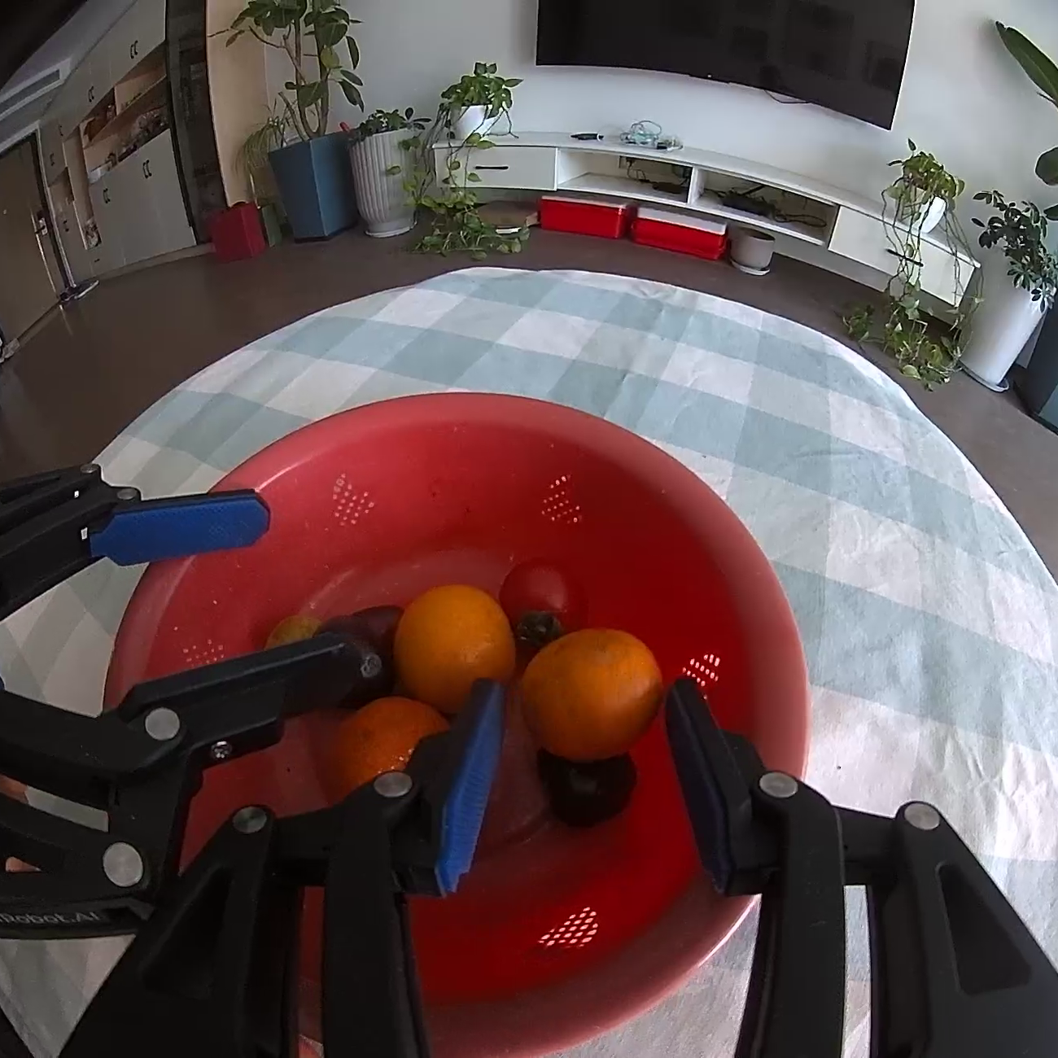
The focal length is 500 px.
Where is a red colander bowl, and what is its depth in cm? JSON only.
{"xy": [564, 934], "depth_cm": 9.5}
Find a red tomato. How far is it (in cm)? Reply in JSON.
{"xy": [537, 589], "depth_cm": 15.8}
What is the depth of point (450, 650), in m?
0.137
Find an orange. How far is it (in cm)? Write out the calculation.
Pixel: (451, 637)
Endpoints: (399, 678), (503, 612)
Size in pixels = sqrt((503 - 399)**2 + (678 - 612)**2) = 123 px
True size ~ 3.7 cm
Distance = focal length * true size / size in pixels = 500 * 3.7 / 123 = 15.0 cm
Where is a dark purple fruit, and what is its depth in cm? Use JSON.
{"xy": [591, 791], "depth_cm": 12.8}
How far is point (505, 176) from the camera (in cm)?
142.7
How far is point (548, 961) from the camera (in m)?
0.083
